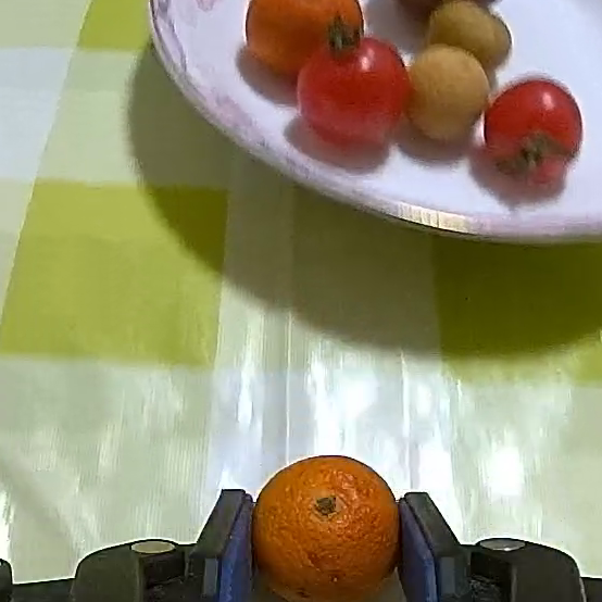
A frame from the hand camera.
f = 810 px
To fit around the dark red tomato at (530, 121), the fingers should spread 27 millimetres.
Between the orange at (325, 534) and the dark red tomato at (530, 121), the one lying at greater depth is the dark red tomato.
